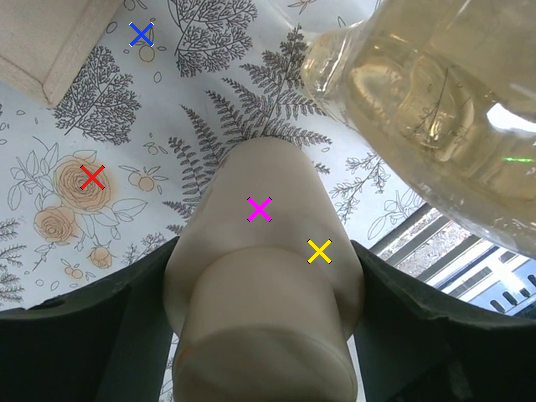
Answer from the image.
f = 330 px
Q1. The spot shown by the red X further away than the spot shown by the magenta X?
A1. yes

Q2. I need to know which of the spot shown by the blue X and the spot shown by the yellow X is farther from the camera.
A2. the spot shown by the blue X

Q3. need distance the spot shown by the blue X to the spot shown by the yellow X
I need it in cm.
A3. 16.5 centimeters

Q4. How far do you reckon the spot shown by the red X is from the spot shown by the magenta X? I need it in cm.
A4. 16.4 centimeters

